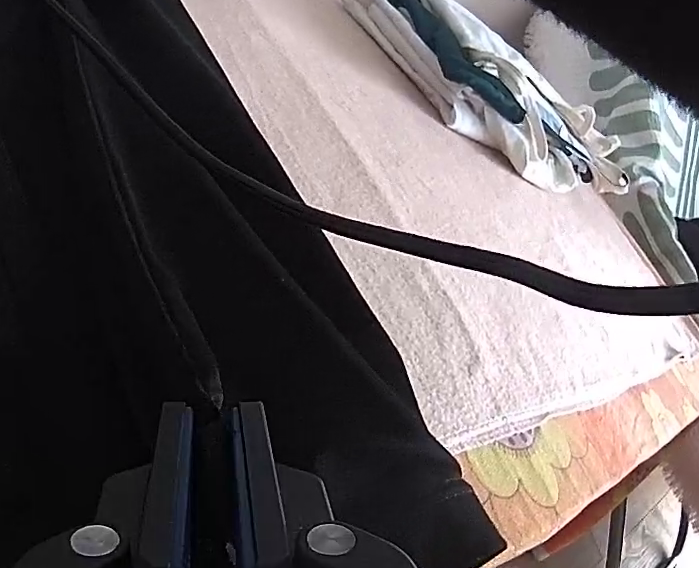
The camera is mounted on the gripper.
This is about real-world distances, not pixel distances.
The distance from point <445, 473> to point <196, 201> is 12 centimetres.
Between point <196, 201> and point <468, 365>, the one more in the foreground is point <196, 201>.
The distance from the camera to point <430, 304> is 26 centimetres.
